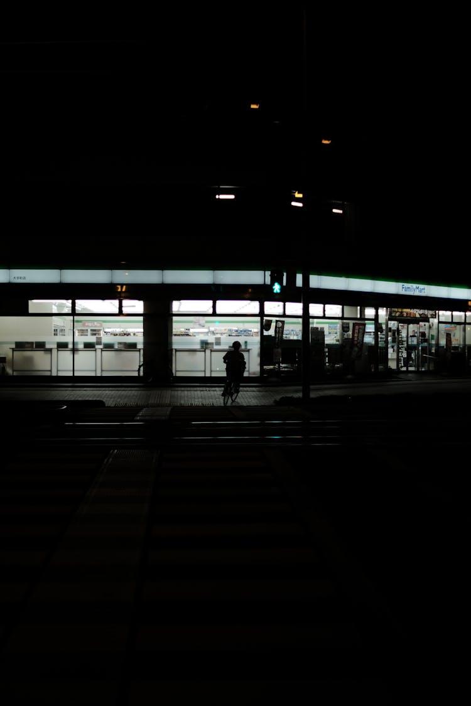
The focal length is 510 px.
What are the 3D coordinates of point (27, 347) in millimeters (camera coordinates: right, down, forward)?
(-8719, -210, 21297)

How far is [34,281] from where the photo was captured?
21.0m

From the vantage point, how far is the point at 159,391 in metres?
19.5

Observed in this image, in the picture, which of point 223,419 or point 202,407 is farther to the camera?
point 202,407

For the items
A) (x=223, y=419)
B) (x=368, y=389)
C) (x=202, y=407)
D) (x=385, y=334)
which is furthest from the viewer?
(x=385, y=334)

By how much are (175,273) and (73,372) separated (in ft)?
19.7

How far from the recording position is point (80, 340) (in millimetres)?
21375

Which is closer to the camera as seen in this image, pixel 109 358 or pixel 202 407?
pixel 202 407

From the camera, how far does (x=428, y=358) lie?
2797cm

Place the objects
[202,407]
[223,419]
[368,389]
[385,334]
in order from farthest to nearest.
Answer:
1. [385,334]
2. [368,389]
3. [202,407]
4. [223,419]

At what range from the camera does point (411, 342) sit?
2733 centimetres

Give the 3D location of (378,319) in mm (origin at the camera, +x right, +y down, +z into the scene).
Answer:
(7165, -1701, 25500)

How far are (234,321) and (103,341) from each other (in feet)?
18.4

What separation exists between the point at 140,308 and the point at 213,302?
3043 mm

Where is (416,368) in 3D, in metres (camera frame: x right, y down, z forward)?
(9.88, 0.86, 27.83)

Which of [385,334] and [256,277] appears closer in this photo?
[256,277]

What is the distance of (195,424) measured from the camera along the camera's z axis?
11.0 m

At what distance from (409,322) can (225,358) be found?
15.1m

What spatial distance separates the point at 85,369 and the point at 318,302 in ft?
35.1

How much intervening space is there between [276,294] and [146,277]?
7717 millimetres

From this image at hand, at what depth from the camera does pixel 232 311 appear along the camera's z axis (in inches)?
849

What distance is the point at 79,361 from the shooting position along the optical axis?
2148 centimetres

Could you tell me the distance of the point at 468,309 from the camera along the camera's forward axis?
28234mm
